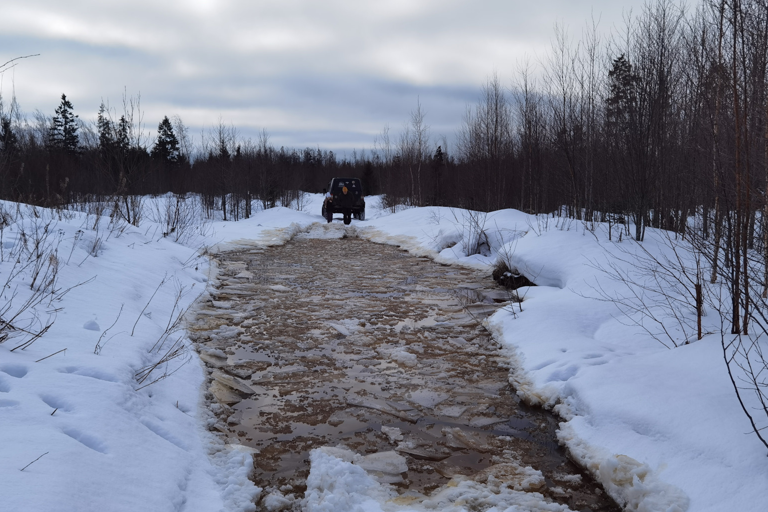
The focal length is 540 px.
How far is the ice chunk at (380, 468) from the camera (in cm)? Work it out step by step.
Opposite edges: (365, 455), (402, 481)
Physical size ≈ 33.4 cm
Apparent size = √((402 − 365)² + (481 − 455)²) = 45 px
Depth = focal length × physical size / apparent size = 540 × 33.4 / 45 = 400.8 cm
